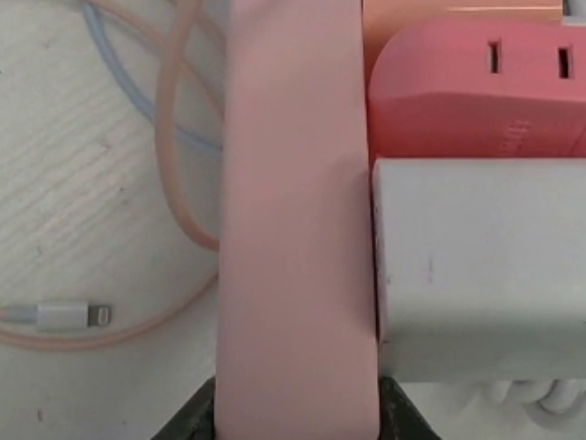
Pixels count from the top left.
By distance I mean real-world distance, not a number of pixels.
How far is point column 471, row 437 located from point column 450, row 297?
6.5 inches.
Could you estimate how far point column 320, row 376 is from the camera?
4.4 inches.
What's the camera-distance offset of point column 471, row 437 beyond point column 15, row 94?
1.4 inches.
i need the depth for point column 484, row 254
4.3 inches.
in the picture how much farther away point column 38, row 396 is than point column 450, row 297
4.1 inches.
